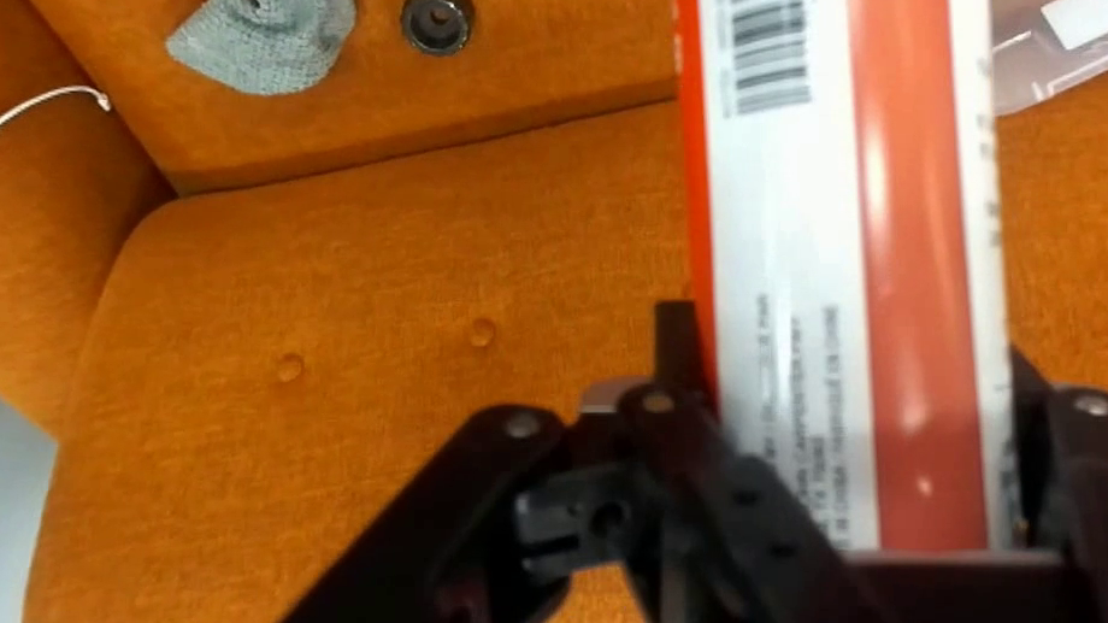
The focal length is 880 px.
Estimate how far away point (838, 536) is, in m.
0.123
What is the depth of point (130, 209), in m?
0.911
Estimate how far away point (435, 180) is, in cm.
82.3
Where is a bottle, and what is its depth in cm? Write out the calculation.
Location: (784, 212)
Opposite edges: (689, 194), (997, 177)
Size in pixels = √((997 − 689)² + (194 − 177)²) = 308 px
Real size ≈ 4.5 cm
Depth = focal length × real size / size in pixels = 880 × 4.5 / 308 = 12.9 cm
